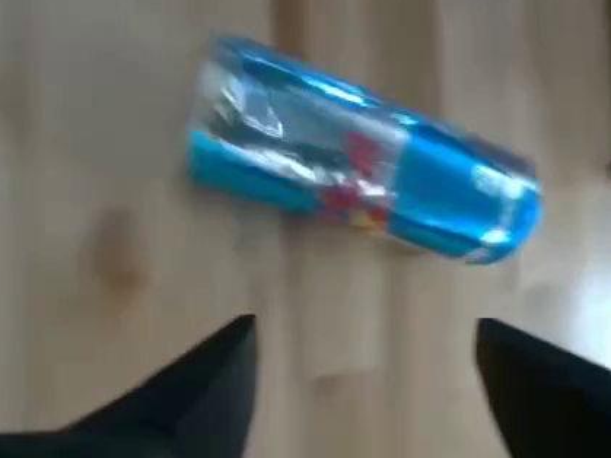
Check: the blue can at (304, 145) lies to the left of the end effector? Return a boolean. true
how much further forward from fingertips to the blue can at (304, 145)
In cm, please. 6.5
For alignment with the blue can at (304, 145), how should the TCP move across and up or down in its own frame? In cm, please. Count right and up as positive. [-2.1, 3.5]
